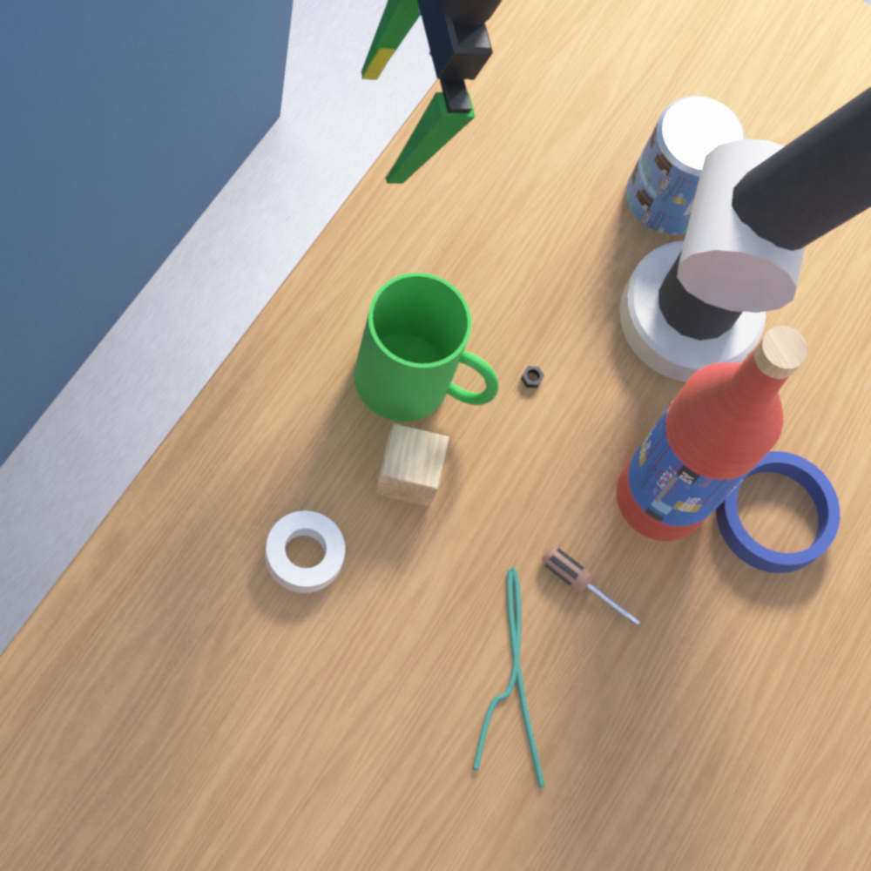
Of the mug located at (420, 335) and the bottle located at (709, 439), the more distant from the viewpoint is the mug.
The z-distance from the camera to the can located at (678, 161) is 1.38 m.
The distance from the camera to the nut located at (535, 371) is 1.41 m.
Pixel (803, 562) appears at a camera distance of 1.37 m.
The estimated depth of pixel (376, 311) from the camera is 1.33 m.
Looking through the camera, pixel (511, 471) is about 1.38 m away.
